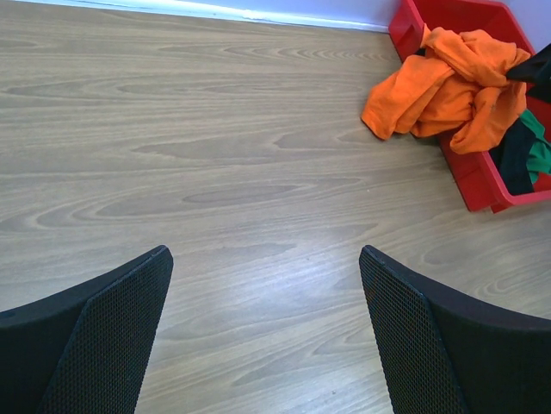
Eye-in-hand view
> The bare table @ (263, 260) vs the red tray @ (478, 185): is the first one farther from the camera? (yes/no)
no
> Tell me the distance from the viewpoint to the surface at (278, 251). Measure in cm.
It's 42.5 cm away.
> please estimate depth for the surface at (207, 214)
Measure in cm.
Approximately 41.3 cm.
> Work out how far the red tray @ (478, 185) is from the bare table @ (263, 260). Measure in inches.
Best guess: 14.5 in.
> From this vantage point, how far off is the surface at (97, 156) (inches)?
Approximately 15.6 in.
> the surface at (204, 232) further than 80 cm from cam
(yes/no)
no
